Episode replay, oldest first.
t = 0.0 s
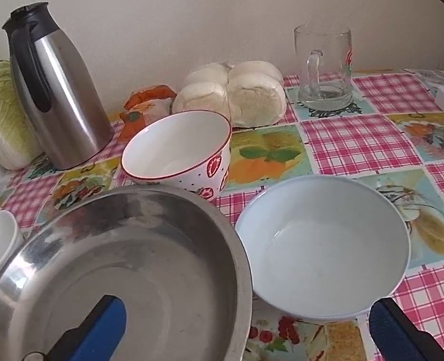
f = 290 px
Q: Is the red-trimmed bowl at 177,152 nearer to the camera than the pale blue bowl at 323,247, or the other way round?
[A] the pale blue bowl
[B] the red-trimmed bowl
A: A
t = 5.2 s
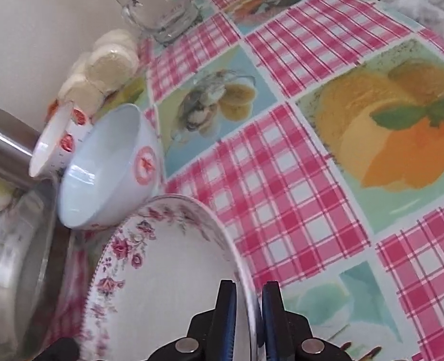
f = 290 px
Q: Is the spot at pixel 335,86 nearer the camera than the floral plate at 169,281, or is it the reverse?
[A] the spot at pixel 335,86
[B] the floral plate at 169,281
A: B
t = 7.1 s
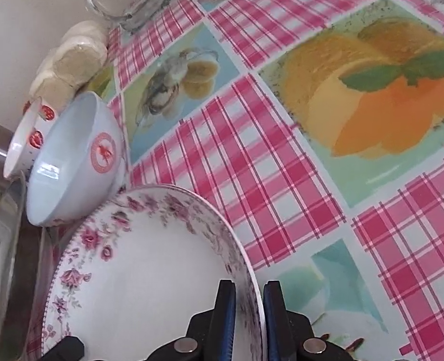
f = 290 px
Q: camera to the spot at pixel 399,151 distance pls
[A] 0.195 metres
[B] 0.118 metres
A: B
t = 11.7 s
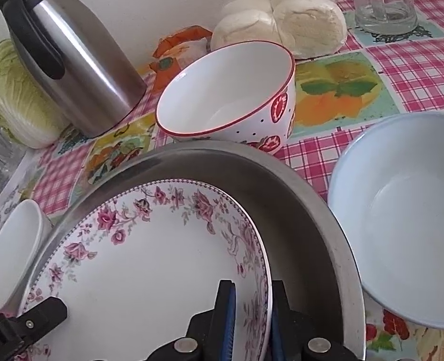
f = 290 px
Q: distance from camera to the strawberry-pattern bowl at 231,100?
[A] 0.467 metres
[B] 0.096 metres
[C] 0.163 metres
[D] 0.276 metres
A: D
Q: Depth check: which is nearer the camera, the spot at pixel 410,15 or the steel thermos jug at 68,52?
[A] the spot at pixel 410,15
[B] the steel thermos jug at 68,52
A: A
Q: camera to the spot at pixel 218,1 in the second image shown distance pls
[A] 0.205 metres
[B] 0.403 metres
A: B
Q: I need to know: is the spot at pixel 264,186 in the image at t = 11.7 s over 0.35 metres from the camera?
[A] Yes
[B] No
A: B
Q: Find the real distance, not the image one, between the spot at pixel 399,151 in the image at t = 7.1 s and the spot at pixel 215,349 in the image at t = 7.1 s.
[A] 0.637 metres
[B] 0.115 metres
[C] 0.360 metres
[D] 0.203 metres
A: B
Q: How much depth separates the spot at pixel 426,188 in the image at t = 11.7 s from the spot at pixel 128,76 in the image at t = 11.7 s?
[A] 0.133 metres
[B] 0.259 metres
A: B
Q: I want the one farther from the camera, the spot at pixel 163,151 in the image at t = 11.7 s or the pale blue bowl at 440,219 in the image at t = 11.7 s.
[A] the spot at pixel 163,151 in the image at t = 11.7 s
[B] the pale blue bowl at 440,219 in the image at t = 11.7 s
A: A
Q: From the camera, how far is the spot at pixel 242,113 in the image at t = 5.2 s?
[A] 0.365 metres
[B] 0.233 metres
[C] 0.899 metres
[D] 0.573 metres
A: B
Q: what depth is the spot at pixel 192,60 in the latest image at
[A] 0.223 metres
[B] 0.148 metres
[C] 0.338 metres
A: C
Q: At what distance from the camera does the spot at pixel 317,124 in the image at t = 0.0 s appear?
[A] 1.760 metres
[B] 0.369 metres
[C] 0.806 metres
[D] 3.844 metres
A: B
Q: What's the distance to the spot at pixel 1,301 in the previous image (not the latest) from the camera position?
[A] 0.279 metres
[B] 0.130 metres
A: A
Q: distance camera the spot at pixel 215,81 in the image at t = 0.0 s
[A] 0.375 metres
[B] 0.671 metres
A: A
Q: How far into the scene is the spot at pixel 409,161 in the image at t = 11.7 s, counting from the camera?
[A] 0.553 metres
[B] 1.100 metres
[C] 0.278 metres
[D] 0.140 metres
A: D
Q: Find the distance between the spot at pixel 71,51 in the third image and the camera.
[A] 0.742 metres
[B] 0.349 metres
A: B
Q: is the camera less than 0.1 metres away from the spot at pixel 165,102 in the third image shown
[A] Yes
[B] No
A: B
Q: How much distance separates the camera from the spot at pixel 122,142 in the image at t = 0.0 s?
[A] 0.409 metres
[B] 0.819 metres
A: A
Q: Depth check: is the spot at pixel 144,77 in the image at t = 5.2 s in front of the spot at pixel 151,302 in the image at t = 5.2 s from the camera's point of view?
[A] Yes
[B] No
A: B
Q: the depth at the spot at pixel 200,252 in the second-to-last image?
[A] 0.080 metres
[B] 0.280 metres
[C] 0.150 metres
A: C
